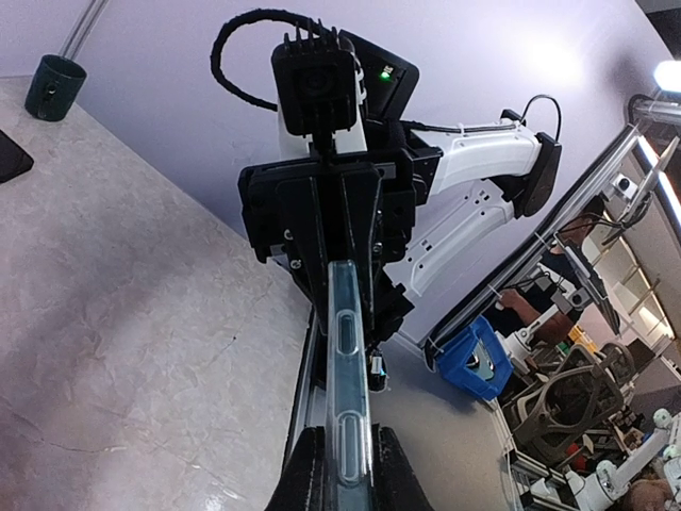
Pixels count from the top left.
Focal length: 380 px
larger camera distance the spot at pixel 446,106 or the spot at pixel 27,230 ... spot at pixel 446,106
estimated depth of the spot at pixel 495,294 (millimetres) ... 741
the spot at pixel 97,482-the spot at pixel 629,252 closer to camera ... spot at pixel 97,482
the spot at pixel 122,244 observed depth (millimetres) ... 409
the spot at pixel 571,241 distance from lens (millimetres) ... 645
